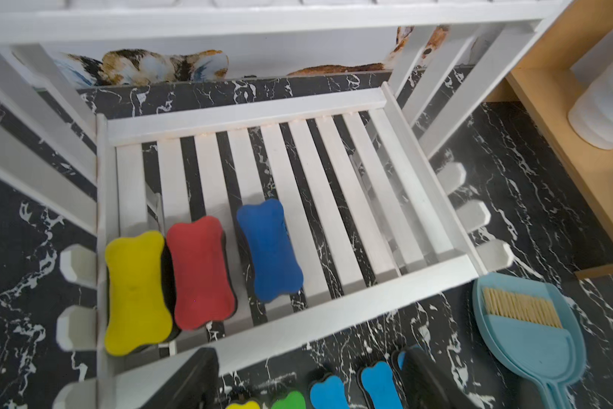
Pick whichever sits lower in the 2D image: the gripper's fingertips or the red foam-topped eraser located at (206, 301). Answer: The gripper's fingertips.
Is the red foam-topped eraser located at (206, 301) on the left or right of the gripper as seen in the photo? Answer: Left.
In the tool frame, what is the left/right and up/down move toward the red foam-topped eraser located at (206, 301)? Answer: 6.9 centimeters left, 3.1 centimeters down.
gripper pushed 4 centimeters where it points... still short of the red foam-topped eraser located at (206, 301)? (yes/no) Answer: Yes.
